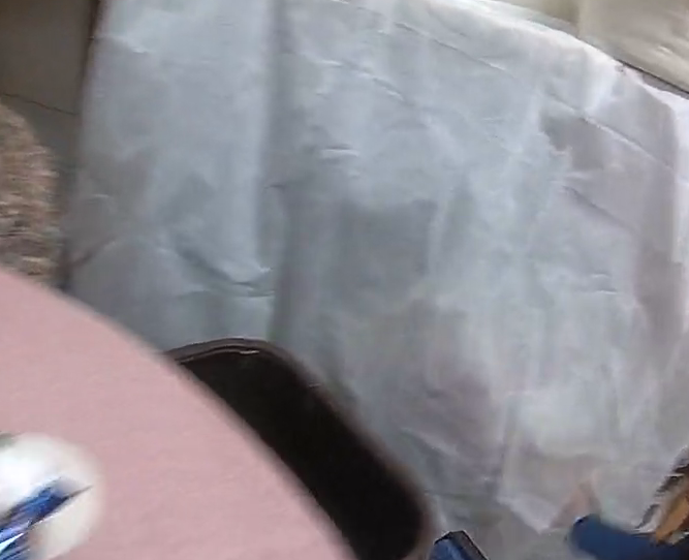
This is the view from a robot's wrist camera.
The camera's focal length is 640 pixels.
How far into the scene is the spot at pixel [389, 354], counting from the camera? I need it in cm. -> 59.0 cm or so.
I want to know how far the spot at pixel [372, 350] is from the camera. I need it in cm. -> It's 60.2 cm away.
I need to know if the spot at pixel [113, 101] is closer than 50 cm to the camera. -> no
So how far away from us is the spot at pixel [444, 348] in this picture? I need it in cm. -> It's 55.4 cm away.
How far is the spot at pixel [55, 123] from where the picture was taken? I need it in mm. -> That's 1054 mm.
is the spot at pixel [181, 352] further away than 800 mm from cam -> no
